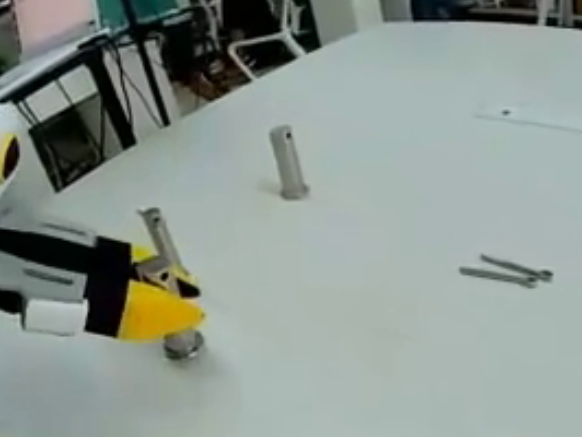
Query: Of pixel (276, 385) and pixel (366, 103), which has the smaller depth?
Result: Pixel (276, 385).
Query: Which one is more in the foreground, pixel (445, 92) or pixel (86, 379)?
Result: Pixel (86, 379).
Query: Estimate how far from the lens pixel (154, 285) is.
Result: 9.5 in.
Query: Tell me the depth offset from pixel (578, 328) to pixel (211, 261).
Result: 5.4 in.
